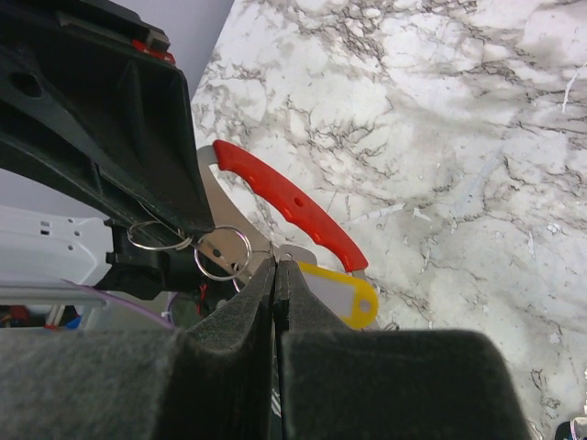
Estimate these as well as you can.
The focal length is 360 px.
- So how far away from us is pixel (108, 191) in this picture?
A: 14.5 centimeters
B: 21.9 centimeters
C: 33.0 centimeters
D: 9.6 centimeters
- A
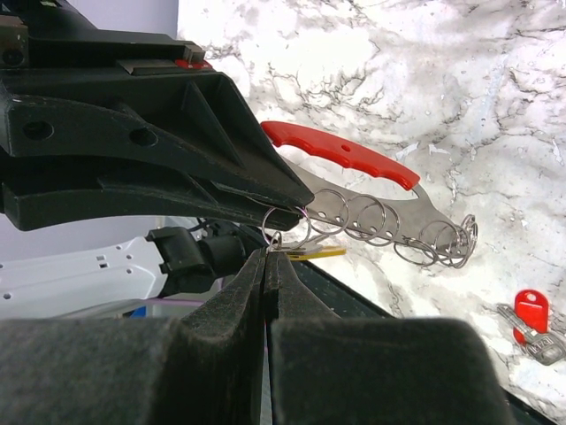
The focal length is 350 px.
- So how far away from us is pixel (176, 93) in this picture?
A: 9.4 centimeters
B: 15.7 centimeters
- B
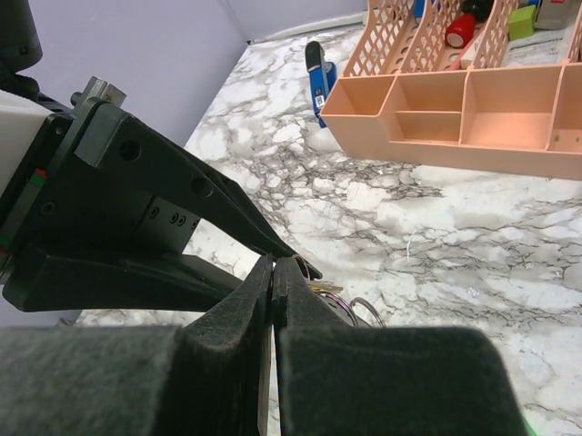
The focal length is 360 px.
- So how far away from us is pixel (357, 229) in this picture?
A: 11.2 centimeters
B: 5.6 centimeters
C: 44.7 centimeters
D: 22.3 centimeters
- C
